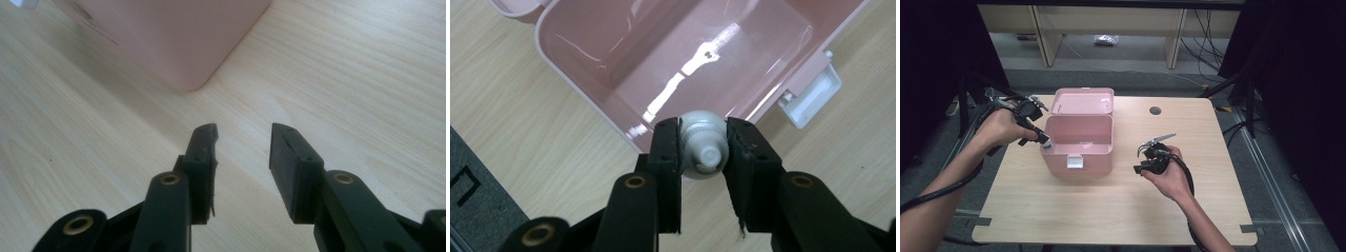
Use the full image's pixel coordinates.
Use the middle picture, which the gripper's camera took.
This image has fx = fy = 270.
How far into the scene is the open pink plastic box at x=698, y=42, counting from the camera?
29.5 cm

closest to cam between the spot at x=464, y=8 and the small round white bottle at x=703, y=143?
the small round white bottle at x=703, y=143

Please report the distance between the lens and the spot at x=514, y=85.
32.0 cm

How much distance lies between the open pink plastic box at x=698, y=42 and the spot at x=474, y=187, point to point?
108.6 cm

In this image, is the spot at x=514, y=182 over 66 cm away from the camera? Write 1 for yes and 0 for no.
0

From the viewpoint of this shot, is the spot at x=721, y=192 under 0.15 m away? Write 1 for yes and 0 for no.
0

